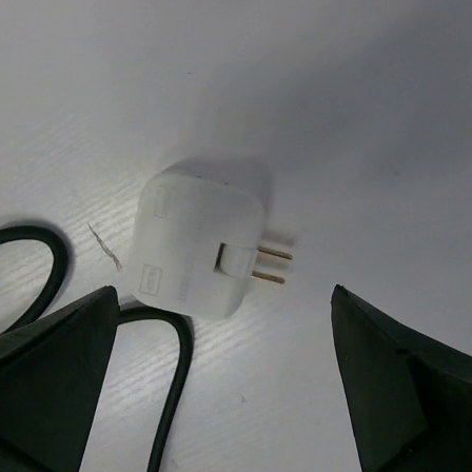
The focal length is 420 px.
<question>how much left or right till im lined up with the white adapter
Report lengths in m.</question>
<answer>0.01 m left</answer>
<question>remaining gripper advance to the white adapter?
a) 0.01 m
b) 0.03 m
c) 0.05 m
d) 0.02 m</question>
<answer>c) 0.05 m</answer>
